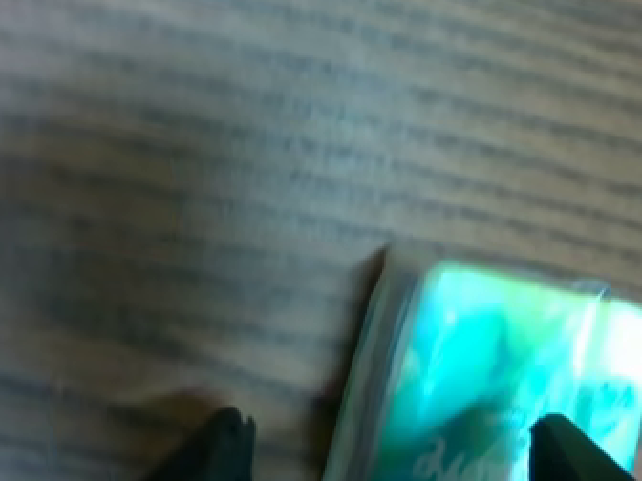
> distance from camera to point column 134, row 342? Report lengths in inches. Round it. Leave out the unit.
4
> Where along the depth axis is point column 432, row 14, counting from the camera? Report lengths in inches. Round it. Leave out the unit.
5
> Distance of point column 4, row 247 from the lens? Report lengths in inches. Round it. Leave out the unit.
4
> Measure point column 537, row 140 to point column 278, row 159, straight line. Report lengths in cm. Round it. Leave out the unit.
6
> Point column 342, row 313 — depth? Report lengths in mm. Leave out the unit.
120
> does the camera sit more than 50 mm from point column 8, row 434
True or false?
true
